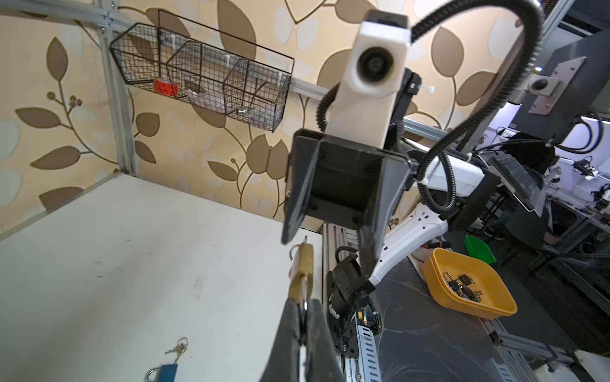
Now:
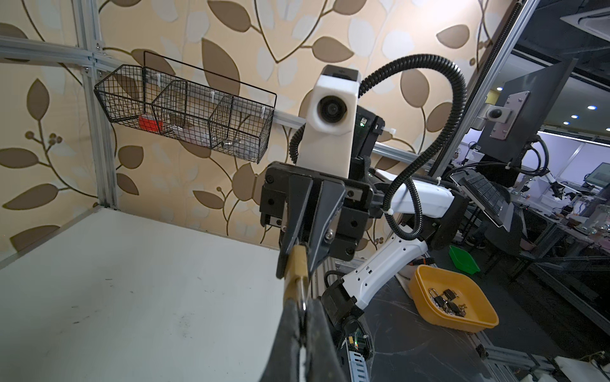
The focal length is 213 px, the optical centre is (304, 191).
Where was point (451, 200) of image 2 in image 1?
[481, 178]
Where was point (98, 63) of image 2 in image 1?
[114, 23]
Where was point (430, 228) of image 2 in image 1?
[455, 207]
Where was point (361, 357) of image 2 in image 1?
[369, 332]
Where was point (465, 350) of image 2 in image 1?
[478, 336]
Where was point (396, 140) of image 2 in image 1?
[421, 114]
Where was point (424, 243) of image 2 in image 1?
[445, 222]
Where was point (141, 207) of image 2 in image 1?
[159, 175]
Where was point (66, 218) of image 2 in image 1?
[89, 182]
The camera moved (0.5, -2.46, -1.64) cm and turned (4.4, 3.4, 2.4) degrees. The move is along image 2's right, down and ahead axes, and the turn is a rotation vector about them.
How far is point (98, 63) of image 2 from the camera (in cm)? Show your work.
In image 1: (114, 23)
Lens distortion: small, but non-square pixels can throw off triangulation
Depth by eye ~ 56.3 cm
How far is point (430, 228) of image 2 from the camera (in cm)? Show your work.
In image 1: (455, 207)
Lens distortion: small
With the camera's turn undone = (455, 207) rotated by (-4.4, -3.4, -2.4) degrees = (439, 217)
Disparity in y = 217 - 228 = -11 px
Pixels from centre = 217 - 191 = 26 px
Depth = (focal length * move down - pixels from centre * move ahead) / disparity = (213 * (-2.46) - 26 * (-1.64)) / (-11) = (-523.98 - (-42.64)) / (-11) = -481.34 / (-11) = 43.8 cm
